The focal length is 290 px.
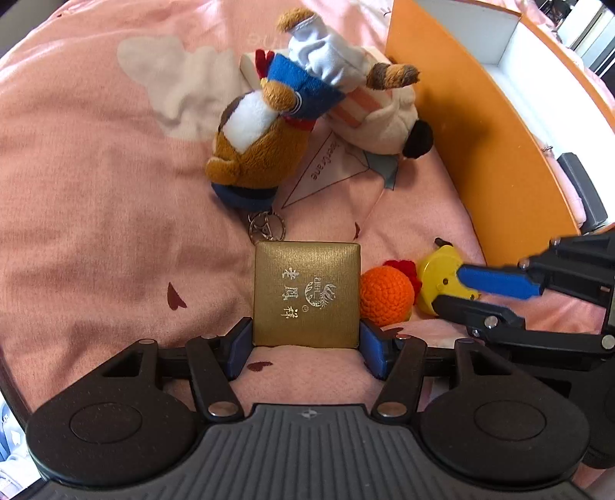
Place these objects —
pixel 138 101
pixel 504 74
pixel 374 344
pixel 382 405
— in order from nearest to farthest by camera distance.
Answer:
pixel 382 405
pixel 374 344
pixel 138 101
pixel 504 74

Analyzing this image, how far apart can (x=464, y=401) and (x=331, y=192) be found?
0.627 feet

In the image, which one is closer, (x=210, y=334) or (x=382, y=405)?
(x=382, y=405)

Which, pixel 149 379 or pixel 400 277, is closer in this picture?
pixel 149 379

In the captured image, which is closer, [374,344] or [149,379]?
[149,379]

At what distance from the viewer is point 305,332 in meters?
0.143

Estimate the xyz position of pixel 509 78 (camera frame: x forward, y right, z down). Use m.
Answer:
(0.302, 0.319, -0.282)

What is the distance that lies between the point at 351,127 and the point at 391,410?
0.644ft

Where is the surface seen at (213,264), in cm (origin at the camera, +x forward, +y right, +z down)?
(16.2, -5.6, 0.4)

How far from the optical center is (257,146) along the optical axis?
14.5 centimetres

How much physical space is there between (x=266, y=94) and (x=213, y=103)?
0.092 metres

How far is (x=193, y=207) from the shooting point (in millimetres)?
160

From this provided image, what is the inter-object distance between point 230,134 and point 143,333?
0.111 metres

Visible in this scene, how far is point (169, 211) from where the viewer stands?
14.3 centimetres

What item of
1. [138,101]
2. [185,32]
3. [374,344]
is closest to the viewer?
[374,344]

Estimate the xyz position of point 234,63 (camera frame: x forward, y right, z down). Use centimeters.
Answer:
(20.7, -6.6, -17.2)

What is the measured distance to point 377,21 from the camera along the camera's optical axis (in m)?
0.290

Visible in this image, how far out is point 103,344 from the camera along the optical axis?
8.8cm

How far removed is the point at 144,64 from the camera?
0.480 feet

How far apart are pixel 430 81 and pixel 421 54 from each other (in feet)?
0.105

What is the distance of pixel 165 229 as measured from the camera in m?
0.136

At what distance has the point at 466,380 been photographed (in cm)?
6.4

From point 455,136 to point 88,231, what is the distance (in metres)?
0.287
